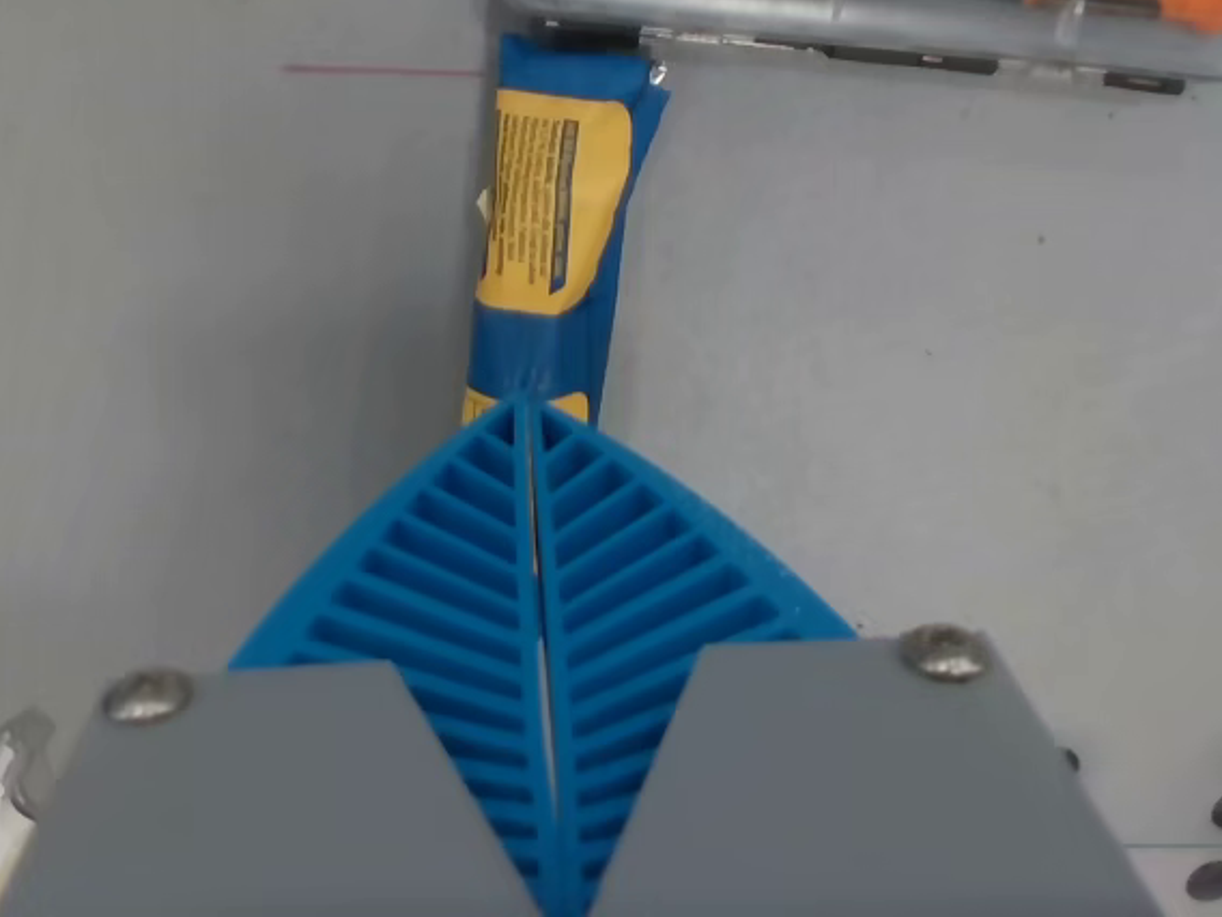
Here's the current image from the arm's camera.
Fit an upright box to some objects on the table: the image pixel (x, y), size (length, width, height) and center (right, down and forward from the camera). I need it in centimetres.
blue yellow packet: [575, 132]; [8.2, 3.5, 3.5]; [-1.2, -5.3, 29.8] cm

